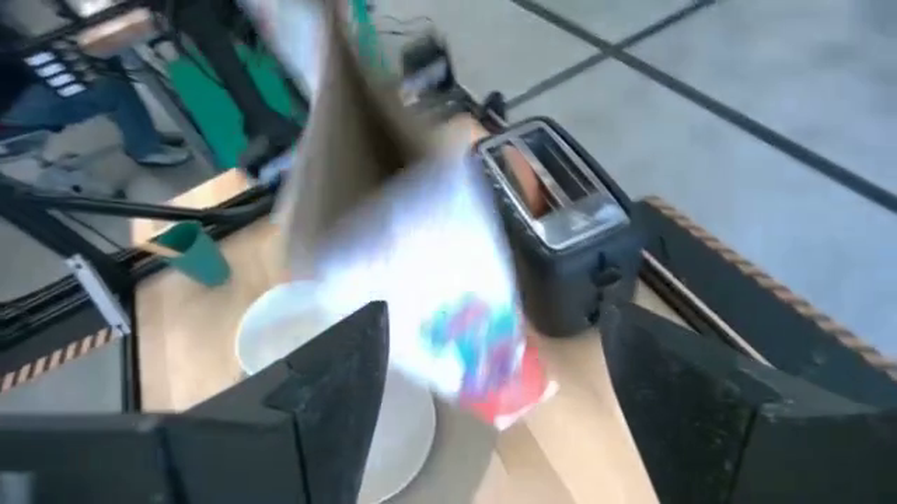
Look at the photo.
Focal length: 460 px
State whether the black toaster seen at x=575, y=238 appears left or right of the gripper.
Right

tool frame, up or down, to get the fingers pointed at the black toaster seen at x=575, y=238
Down

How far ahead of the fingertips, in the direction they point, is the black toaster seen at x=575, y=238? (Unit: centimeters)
35.7 centimeters

